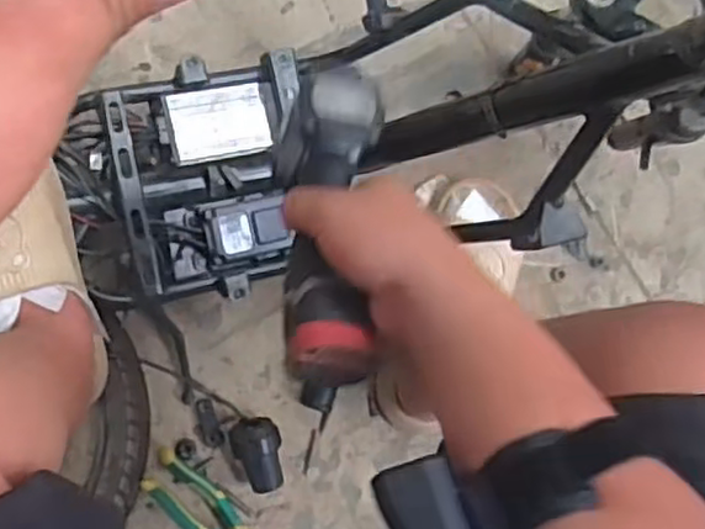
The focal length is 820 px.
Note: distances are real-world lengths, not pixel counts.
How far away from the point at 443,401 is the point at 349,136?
18.2 centimetres

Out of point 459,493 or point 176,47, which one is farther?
point 176,47

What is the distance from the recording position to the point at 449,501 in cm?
37.5

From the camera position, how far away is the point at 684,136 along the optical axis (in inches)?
31.46

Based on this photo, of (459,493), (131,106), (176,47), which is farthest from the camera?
(176,47)

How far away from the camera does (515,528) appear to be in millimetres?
359

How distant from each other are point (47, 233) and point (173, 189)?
167 mm

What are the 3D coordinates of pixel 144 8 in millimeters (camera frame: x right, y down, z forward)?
(-53, -66, 202)

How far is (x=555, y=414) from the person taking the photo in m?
0.378

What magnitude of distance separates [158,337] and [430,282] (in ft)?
1.731

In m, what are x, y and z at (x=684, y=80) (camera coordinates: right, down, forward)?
(0.207, -0.118, 0.554)

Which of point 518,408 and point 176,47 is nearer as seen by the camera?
point 518,408

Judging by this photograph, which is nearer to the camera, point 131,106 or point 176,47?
point 131,106

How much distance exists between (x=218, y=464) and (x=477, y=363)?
539mm

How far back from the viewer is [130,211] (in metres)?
0.761

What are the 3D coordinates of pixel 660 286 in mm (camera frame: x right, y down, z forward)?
(357, 24, 1042)

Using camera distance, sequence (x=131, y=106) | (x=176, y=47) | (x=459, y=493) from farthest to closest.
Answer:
(x=176, y=47) → (x=131, y=106) → (x=459, y=493)

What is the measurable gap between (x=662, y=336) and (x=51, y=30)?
357mm

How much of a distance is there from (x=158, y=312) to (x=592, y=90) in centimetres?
48.2

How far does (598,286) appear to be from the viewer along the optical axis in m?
1.020

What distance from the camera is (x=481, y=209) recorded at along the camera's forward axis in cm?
93.4

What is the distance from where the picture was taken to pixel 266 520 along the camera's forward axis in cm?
87.9

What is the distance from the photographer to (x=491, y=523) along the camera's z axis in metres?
0.368
